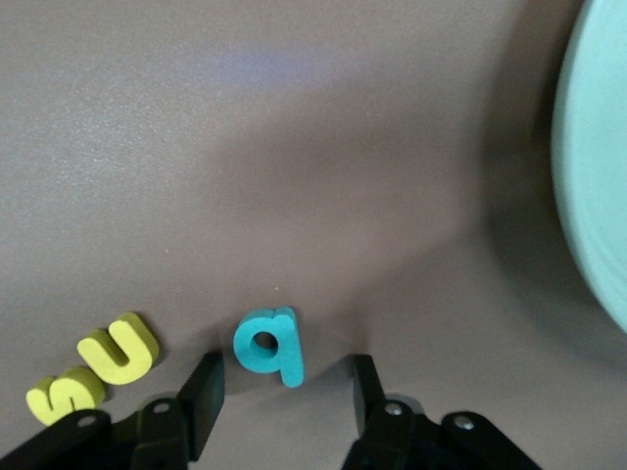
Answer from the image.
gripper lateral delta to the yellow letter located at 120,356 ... Left 65 mm.
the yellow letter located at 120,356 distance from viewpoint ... 146 mm.
